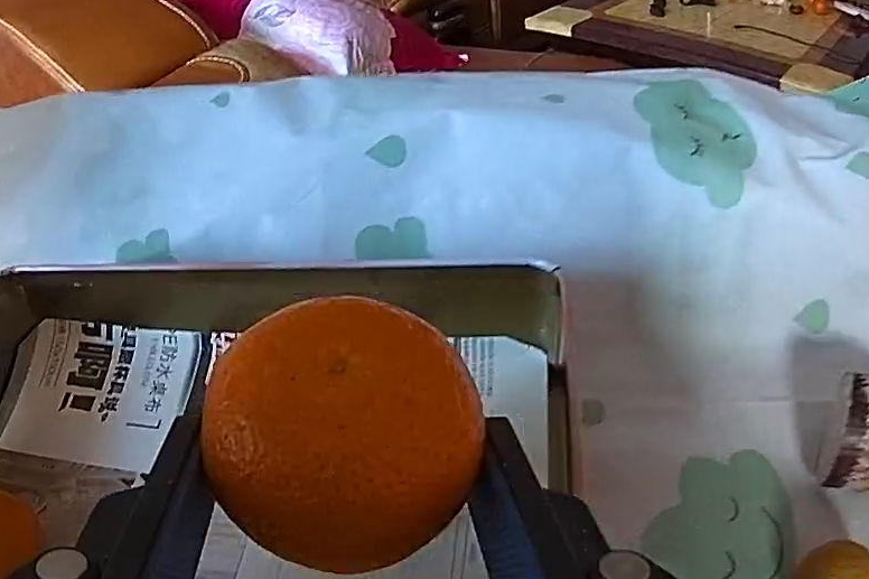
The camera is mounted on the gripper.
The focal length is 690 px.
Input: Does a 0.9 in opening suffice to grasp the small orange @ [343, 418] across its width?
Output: No
